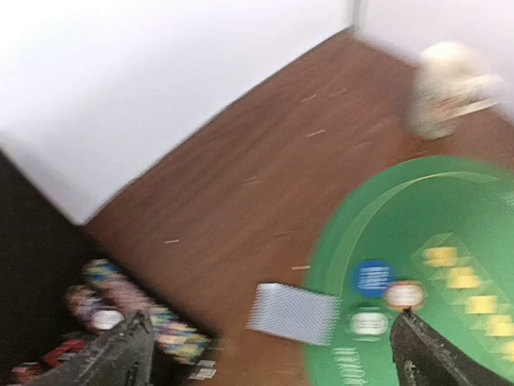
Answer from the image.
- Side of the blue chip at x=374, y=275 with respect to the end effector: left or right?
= right
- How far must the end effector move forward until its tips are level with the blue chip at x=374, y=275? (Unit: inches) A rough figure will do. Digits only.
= 8
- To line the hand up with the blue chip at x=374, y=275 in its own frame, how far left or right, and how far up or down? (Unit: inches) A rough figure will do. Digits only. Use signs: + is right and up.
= 5, -7
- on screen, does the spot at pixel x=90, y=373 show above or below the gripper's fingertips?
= below
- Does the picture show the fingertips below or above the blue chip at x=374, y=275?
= below
